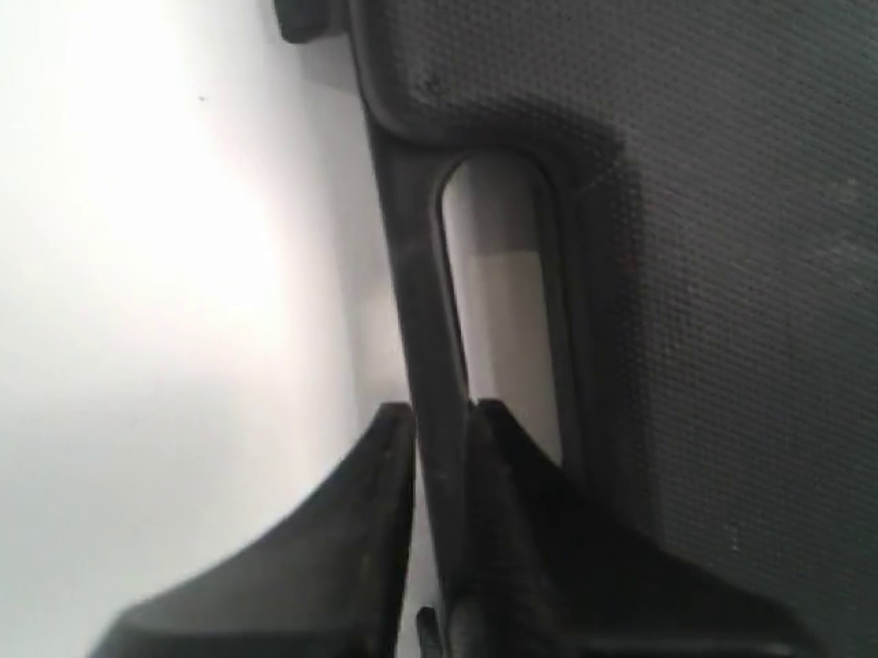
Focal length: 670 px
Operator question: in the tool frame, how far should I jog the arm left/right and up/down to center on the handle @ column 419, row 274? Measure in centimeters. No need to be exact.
Left: 1 cm, then up: 3 cm.
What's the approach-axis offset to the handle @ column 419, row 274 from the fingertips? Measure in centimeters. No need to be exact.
Approximately 3 cm.
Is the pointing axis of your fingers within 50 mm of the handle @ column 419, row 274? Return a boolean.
True
